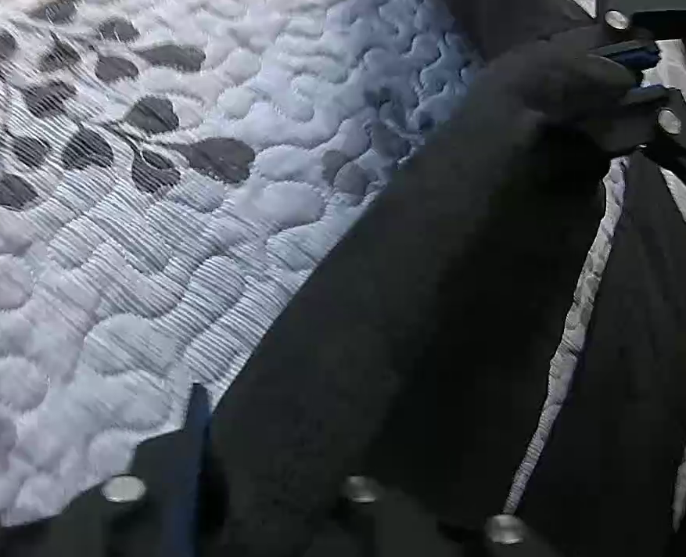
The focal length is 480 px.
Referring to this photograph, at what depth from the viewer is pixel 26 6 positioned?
144 millimetres

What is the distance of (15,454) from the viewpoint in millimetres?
106

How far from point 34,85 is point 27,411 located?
116 mm

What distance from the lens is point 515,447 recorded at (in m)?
0.185

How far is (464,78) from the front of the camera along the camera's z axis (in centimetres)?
24.6

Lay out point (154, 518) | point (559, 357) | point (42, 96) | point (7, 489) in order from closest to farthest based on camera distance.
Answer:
point (154, 518) < point (7, 489) < point (42, 96) < point (559, 357)

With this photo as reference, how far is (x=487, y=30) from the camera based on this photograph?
234mm

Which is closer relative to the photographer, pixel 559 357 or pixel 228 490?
pixel 228 490

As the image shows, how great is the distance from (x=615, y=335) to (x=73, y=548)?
0.888 ft

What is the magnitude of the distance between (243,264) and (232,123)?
0.055 metres

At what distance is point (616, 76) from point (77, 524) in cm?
16.2

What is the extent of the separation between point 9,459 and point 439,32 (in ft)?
0.945

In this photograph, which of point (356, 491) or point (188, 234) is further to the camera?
point (188, 234)

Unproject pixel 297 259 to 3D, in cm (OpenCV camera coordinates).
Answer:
(-1.6, -0.7, 16.6)

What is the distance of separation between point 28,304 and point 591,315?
0.877 ft

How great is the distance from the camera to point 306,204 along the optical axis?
6.83 inches

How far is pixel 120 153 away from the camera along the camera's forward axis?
0.147 m

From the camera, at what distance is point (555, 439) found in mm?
211

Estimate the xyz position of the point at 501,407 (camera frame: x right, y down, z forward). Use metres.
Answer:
(0.065, 0.050, 0.180)

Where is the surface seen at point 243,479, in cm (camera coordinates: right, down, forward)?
(-1.9, 4.0, 9.0)

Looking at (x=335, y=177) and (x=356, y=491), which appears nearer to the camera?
(x=356, y=491)

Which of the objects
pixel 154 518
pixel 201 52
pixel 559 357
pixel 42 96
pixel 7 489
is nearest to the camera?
pixel 154 518

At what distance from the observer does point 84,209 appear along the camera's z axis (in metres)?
0.136
